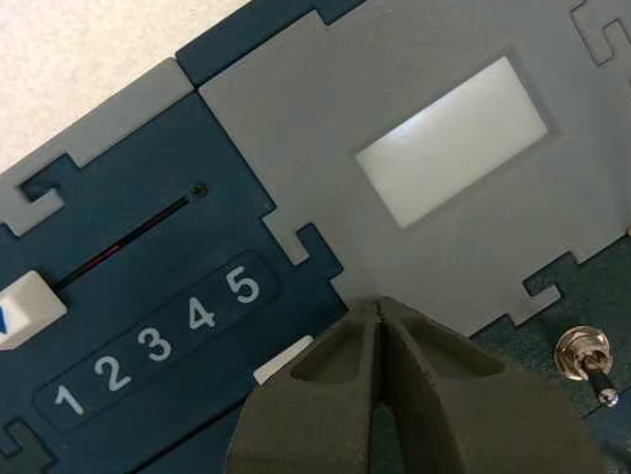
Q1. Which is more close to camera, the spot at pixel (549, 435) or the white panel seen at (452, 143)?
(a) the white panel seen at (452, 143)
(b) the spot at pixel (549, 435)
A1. (b)

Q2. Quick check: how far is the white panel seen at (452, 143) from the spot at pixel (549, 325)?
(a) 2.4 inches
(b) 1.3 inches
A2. (a)

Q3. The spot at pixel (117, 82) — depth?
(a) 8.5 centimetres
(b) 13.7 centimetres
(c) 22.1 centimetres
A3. (c)

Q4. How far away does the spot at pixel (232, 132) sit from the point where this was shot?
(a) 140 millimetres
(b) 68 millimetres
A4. (a)

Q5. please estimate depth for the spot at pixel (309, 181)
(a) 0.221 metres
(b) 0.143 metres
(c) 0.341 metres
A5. (b)

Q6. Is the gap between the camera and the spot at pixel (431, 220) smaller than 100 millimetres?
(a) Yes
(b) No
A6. (b)

